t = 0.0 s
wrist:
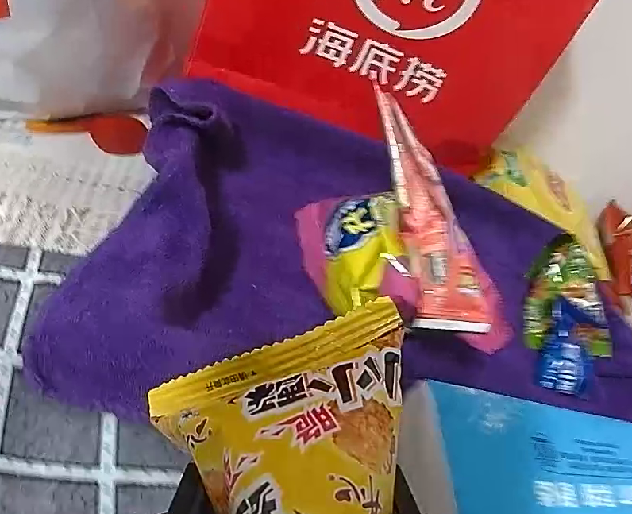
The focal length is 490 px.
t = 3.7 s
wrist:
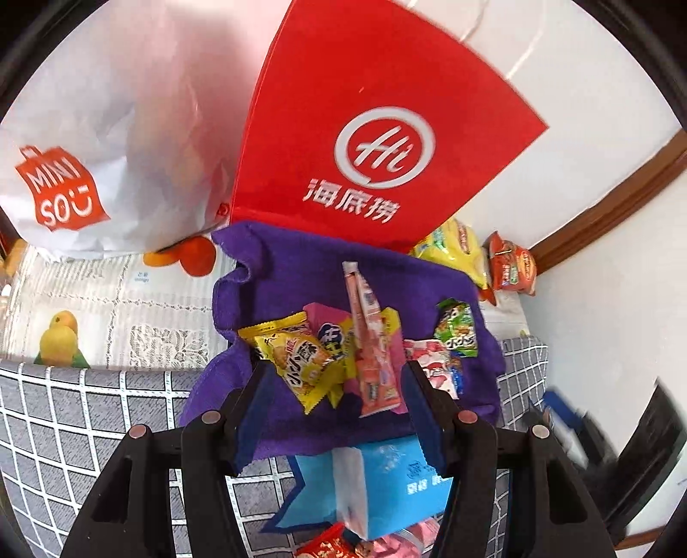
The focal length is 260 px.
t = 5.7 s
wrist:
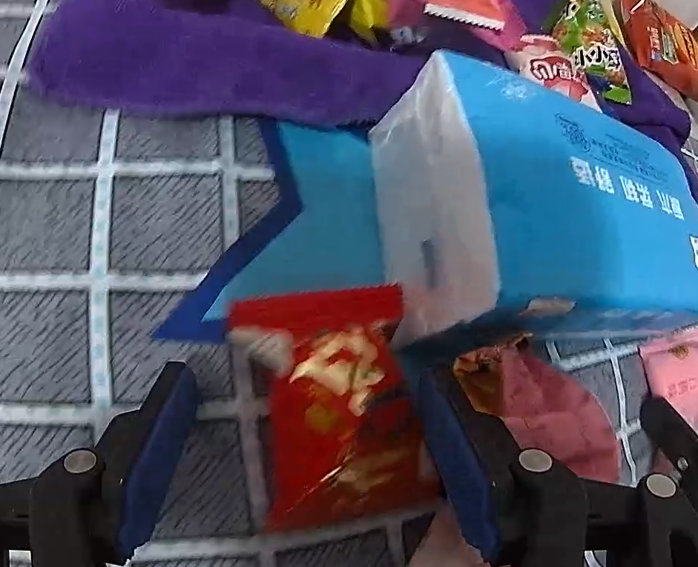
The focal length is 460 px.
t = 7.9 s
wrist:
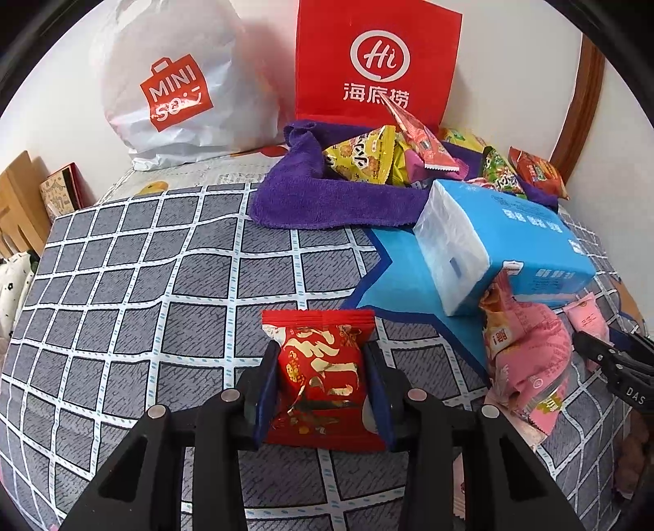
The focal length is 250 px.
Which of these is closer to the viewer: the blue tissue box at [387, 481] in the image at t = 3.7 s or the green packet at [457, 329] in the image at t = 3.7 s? the blue tissue box
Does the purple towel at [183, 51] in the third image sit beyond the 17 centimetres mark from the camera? no
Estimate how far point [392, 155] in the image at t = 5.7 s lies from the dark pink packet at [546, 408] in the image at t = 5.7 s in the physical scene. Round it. around 10 centimetres
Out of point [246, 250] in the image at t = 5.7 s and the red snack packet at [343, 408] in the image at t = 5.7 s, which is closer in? the red snack packet at [343, 408] in the image at t = 5.7 s
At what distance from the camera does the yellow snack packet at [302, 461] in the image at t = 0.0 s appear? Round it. around 8 centimetres
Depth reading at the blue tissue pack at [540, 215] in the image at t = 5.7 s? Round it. around 11 centimetres
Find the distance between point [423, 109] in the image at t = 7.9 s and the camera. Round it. around 29 centimetres
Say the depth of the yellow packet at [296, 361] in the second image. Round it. around 20 centimetres
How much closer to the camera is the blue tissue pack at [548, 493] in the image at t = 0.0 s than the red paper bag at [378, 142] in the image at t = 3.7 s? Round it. 4 centimetres
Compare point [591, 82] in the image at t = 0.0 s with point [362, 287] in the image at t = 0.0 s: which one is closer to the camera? point [362, 287] in the image at t = 0.0 s
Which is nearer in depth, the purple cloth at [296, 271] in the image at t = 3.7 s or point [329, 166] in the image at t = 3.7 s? point [329, 166] in the image at t = 3.7 s
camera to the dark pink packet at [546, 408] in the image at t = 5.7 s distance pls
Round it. around 11 centimetres
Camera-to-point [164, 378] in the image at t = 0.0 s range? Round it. around 15 centimetres
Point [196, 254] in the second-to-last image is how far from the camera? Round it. around 13 centimetres
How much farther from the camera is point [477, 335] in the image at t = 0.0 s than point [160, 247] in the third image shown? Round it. 7 centimetres
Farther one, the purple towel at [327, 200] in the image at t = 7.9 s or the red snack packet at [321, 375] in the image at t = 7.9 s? the purple towel
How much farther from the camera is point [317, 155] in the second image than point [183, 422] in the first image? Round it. 9 centimetres
